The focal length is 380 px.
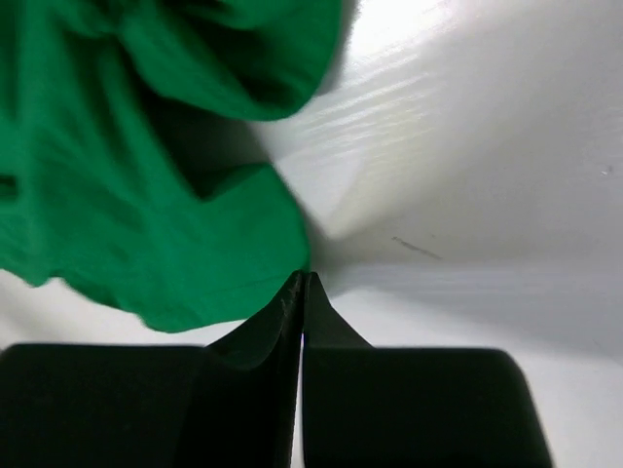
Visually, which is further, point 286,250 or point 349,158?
point 286,250

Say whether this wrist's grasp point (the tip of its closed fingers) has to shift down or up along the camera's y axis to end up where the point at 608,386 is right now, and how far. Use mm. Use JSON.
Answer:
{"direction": "down", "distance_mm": 35}

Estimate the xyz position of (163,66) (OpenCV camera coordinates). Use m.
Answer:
(-0.046, -0.048, 0.110)

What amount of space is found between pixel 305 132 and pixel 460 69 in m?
0.050

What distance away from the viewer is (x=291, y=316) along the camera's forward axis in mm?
101

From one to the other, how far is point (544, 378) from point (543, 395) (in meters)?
0.011

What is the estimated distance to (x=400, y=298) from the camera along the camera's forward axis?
0.150m

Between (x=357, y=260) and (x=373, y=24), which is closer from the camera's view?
(x=373, y=24)

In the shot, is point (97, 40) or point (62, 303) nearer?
point (97, 40)

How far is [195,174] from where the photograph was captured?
0.491 feet

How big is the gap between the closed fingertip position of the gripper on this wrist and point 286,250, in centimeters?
1.4

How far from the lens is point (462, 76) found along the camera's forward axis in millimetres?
94

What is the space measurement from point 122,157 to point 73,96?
0.078 feet

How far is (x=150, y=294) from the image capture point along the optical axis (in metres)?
0.214

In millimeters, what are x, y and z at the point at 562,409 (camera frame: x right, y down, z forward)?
(95, 70, 149)

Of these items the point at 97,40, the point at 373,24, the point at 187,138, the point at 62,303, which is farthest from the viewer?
the point at 62,303

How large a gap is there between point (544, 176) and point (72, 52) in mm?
143

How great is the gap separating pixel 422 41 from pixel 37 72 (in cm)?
12.4

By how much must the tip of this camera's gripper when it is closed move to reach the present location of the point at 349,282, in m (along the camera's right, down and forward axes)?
(0.018, 0.002, 0.007)

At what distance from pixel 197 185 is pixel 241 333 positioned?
7.6 cm

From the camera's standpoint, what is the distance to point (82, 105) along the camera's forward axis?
12.5cm

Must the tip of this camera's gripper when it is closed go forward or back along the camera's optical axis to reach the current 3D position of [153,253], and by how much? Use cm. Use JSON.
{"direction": "forward", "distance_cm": 3.6}

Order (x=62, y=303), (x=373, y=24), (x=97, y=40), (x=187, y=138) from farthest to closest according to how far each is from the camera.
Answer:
(x=62, y=303) → (x=187, y=138) → (x=97, y=40) → (x=373, y=24)

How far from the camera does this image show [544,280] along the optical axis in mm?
118

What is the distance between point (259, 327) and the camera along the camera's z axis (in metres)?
0.092

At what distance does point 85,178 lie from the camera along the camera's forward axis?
158mm

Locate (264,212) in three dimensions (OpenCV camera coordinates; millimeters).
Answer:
(-21, -7, 144)
